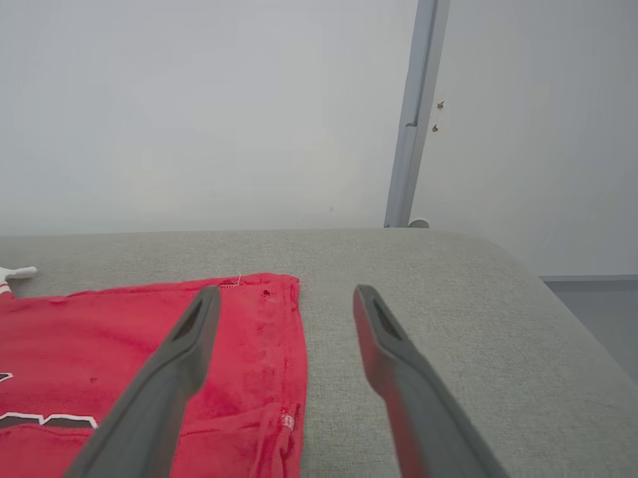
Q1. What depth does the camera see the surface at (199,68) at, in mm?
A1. Its depth is about 479 mm.

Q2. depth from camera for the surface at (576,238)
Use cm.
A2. Looks like 74.6 cm.

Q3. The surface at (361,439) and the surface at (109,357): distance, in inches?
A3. I get 7.7 in.

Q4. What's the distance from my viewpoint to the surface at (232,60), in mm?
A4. 481 mm from the camera.

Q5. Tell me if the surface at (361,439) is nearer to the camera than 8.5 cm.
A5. No.

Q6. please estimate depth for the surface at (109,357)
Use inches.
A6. Close to 9.4 in.

